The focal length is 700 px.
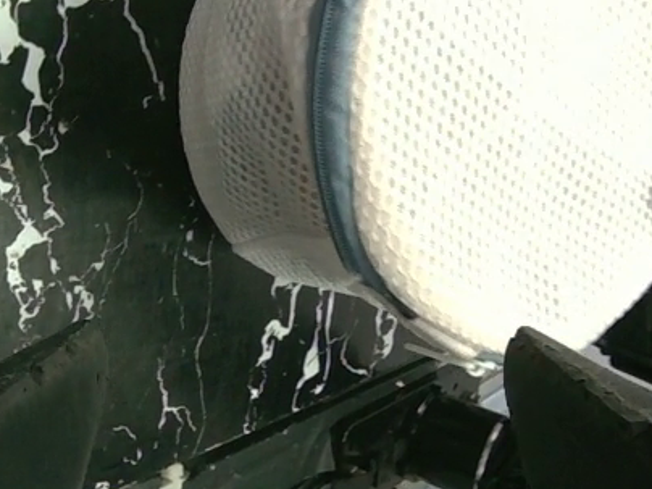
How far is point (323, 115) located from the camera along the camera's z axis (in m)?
0.168

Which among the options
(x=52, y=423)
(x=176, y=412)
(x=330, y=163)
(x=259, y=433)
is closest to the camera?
(x=52, y=423)

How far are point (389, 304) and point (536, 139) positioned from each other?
62 mm

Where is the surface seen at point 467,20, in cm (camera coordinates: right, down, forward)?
(3.6, -5.7, 17.7)

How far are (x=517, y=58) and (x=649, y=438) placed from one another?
0.125 meters

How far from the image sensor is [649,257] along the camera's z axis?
0.230 m

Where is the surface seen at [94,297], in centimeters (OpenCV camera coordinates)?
(-8.4, 1.9, 25.0)

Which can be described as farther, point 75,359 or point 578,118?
point 578,118

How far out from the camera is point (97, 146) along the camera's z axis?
0.239 meters

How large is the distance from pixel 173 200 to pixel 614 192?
6.25 inches

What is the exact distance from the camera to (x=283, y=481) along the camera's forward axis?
1.245 feet

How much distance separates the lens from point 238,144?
21.8 centimetres

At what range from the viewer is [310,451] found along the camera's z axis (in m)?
0.395

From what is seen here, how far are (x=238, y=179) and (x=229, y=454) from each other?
164 mm

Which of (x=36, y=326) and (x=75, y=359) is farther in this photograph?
(x=36, y=326)

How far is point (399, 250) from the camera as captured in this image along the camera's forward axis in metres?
0.178

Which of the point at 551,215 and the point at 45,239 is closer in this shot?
the point at 551,215

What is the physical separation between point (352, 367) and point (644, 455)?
331 millimetres

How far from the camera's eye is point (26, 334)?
23.1cm

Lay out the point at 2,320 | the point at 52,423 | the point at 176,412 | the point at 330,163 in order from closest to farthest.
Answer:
the point at 52,423 → the point at 330,163 → the point at 2,320 → the point at 176,412

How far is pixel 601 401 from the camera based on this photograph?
102mm

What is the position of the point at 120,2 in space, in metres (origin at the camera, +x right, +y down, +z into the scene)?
(-0.069, -0.082, 0.235)

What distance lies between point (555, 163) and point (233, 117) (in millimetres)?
97
